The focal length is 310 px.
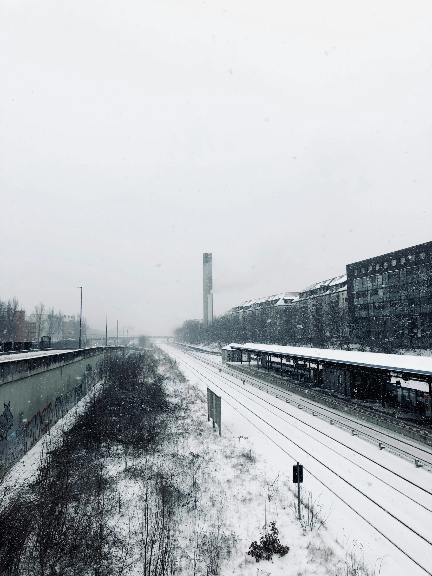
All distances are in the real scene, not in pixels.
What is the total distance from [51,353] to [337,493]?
24.3 meters

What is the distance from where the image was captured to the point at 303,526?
9336 millimetres

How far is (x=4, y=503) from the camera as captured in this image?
32.5ft

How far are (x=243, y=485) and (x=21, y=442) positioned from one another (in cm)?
946

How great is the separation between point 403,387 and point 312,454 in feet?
41.5

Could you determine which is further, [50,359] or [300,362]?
[300,362]

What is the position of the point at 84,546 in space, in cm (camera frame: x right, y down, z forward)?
(-352, 690, 823)

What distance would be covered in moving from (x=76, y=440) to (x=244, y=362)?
42475mm

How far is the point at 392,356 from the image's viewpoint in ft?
69.3

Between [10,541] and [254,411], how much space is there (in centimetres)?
1770

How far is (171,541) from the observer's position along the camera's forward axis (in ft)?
28.6

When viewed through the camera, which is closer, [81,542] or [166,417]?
[81,542]

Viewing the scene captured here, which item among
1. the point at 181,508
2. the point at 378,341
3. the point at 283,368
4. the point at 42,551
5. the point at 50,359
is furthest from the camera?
the point at 378,341

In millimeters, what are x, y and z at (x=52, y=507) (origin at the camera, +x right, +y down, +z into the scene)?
(-4933, 6625, 9297)

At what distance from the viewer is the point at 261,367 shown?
1853 inches

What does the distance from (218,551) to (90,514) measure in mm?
4244

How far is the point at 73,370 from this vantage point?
23859 mm

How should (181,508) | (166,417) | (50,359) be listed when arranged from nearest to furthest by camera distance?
(181,508) < (50,359) < (166,417)

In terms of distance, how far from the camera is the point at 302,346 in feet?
246

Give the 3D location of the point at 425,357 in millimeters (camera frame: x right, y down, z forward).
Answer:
(12230, 4036, 17969)

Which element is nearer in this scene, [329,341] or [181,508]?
[181,508]

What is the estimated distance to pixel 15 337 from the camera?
261 feet

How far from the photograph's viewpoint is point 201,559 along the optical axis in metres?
8.12
